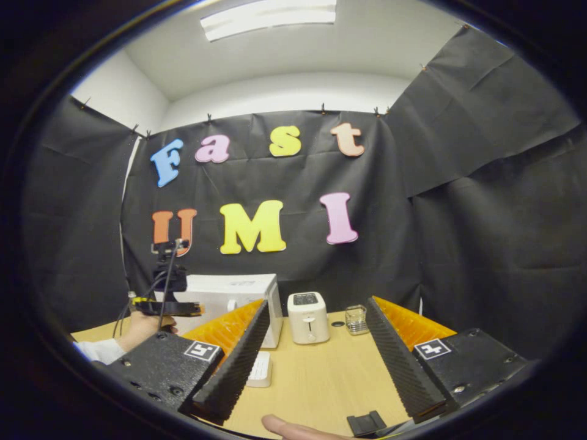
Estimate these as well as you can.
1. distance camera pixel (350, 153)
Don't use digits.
one hundred eleven centimetres
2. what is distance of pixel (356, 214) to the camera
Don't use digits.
one hundred two centimetres
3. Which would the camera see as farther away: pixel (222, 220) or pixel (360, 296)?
pixel (222, 220)
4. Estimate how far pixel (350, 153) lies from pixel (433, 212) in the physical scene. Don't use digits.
sixty-four centimetres
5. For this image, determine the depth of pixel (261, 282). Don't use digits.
sixty-nine centimetres
